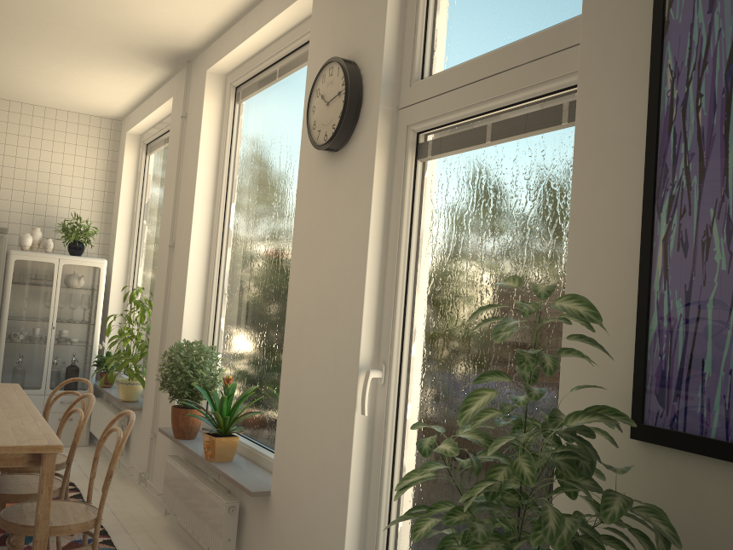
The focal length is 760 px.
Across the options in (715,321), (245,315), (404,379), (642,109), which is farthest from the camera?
(245,315)

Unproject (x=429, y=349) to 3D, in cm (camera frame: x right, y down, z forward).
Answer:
(21, 25, 252)

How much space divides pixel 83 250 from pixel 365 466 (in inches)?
180

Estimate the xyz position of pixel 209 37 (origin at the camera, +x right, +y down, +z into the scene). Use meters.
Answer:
(-0.95, -1.44, 4.53)

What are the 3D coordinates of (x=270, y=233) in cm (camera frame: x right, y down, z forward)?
(-51, -22, 398)

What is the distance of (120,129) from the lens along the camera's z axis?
22.7ft

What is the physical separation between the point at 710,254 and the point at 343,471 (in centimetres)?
161

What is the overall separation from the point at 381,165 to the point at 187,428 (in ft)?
7.20

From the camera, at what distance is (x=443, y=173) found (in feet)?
8.35

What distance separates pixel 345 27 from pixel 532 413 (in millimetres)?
1758

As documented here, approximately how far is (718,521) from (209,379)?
10.8ft

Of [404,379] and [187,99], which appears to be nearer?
[404,379]

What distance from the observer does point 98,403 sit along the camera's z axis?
6.11m

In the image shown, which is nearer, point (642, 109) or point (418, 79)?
point (642, 109)

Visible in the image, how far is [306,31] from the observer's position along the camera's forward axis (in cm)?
373

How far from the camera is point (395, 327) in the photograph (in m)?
2.67

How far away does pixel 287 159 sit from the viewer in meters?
3.88

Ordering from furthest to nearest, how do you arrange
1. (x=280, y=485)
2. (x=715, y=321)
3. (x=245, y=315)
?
(x=245, y=315)
(x=280, y=485)
(x=715, y=321)

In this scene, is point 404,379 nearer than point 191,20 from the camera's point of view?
Yes

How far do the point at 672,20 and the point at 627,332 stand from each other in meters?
0.68

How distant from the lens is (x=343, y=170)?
293 cm

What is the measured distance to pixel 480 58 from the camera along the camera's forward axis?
7.79 ft

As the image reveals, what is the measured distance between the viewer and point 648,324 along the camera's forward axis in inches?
63.3
